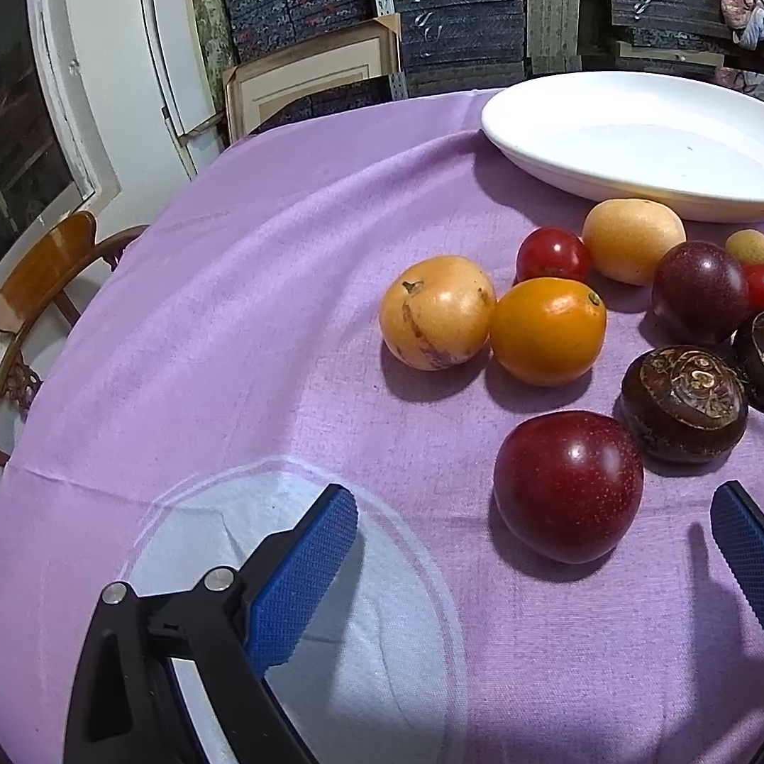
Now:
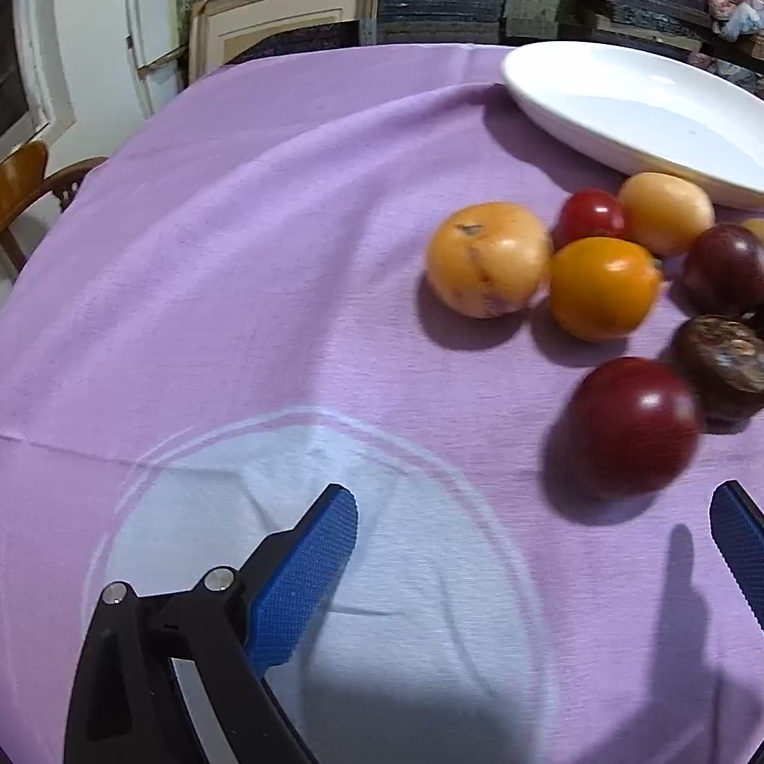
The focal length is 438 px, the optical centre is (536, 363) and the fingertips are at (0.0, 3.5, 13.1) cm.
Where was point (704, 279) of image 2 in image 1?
[667, 307]
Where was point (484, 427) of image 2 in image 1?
[429, 475]
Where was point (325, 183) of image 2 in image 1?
[319, 248]
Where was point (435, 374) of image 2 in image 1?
[392, 425]
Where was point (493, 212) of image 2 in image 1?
[434, 267]
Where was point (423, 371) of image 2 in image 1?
[382, 422]
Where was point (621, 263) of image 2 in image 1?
[562, 303]
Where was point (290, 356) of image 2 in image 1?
[273, 410]
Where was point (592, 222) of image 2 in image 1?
[546, 261]
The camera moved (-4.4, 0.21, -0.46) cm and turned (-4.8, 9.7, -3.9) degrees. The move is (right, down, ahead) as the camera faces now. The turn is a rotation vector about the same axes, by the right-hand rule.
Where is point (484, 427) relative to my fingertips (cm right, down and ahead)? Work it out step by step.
Same point in image 1: (429, 475)
Lens distortion: small
Corrected for the turn = (429, 475) rotated by (4.8, -9.7, 3.9) degrees = (342, 432)
Shift in x = 342 − 484 = -142 px
Pixels from centre = 342 − 536 = -194 px
Depth = (focal length × move right − pixels from centre × move ahead) / shift = (438 × (-4.4) − (-194) × (-0.46)) / (-142) = (-1927.2 − 89.24) / (-142) = -2016.44 / (-142) = 14.2 cm
Right of the camera = (x − centre x) × depth / focal length = (484 − 536) × 14.2 / 438 = -1.7 cm
Down from the camera = (y − centre y) × depth / focal length = (427 − 363) × 14.2 / 438 = 2.1 cm
Offset = (right, down, depth) − fingertips = (-1.7, 2.1, 14.2) − (0.0, 3.5, 13.1) = (-1.7, -1.4, 1.1) cm
Between the fingers? maybe
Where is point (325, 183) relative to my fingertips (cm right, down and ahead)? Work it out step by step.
Same point in image 1: (319, 248)
Lens distortion: significant, but it mostly cancels in the depth
Corrected for the turn = (319, 248) rotated by (4.8, -9.7, 3.9) degrees = (220, 173)
Shift in x = 220 − 325 = -105 px
Pixels from centre = 220 − 536 = -316 px
Depth = (focal length × move right − pixels from centre × move ahead) / shift = (438 × (-4.4) − (-316) × (-0.46)) / (-105) = (-1927.2 − 145.36) / (-105) = -2072.56 / (-105) = 19.7 cm
Right of the camera ≈ -11.0 cm
Down from the camera ≈ -9.5 cm
Offset = (right, down, depth) − fingertips = (-11.0, -9.5, 19.7) − (0.0, 3.5, 13.1) = (-11.0, -13.0, 6.6) cm
Between the fingers? no
